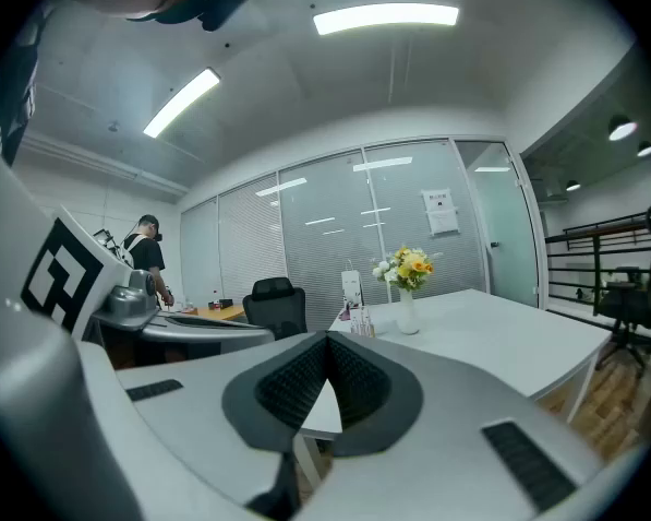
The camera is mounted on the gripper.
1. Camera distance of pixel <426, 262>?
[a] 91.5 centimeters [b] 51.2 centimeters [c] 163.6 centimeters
b
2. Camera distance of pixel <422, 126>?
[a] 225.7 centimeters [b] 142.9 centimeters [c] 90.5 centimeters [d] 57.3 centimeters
b
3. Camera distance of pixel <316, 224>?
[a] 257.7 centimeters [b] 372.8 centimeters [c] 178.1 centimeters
c
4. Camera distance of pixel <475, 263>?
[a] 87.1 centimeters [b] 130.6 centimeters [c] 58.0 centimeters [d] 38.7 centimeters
b
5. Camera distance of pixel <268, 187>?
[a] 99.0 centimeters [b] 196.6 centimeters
b
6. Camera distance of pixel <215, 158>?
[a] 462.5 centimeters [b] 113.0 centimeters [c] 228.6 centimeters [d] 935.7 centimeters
c
